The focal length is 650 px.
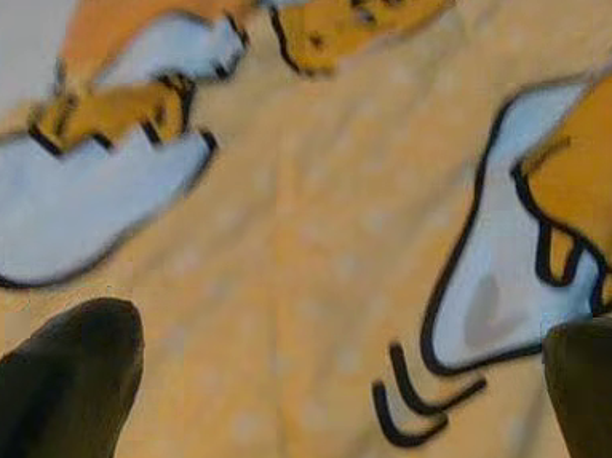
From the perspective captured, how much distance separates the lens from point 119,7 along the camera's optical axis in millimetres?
438

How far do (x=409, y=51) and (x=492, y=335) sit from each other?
6.66 inches

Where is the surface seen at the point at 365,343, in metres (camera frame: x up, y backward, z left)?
(-0.042, -0.233, -0.021)

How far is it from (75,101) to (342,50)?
15.6 cm

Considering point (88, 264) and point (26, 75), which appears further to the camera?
point (26, 75)

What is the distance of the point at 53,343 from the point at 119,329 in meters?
0.015

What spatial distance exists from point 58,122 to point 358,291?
0.217m

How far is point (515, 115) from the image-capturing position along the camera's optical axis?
0.290 metres

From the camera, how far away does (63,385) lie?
0.072 metres

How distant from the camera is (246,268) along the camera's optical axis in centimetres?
26.3

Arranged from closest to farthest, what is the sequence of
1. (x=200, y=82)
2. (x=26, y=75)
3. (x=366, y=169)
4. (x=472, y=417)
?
(x=472, y=417)
(x=366, y=169)
(x=200, y=82)
(x=26, y=75)

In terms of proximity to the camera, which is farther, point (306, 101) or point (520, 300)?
point (306, 101)

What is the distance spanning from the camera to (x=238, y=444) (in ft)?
0.715

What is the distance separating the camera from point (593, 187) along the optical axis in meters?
0.257

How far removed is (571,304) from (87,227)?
0.213 meters

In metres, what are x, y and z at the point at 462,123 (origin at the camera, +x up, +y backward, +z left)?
(0.046, -0.293, -0.070)

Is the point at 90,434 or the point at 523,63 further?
the point at 523,63

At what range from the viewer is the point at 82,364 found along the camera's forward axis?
3.10 inches

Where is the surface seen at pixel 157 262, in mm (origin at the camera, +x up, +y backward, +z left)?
(-15, -273, 63)

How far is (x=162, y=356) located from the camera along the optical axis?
0.800ft

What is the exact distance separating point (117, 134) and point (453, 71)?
17.2 cm

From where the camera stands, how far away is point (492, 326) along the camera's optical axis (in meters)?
0.229

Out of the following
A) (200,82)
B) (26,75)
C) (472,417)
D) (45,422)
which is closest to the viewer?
(45,422)
